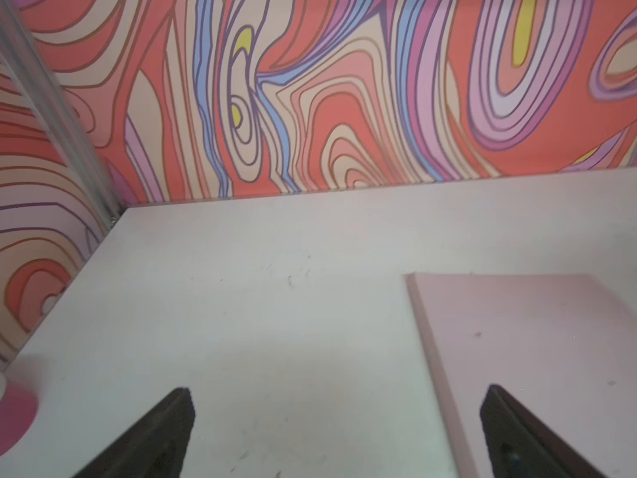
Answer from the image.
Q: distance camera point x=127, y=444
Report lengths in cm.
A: Close to 7.1cm.
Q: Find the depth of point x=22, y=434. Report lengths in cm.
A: It's 28.1cm away.
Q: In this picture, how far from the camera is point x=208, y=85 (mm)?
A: 484mm, roughly.
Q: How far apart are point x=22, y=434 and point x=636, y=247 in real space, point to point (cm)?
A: Around 75.0cm, point to point.
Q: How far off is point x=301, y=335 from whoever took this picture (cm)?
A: Somewhere near 33.1cm.
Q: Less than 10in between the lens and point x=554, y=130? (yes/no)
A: No.
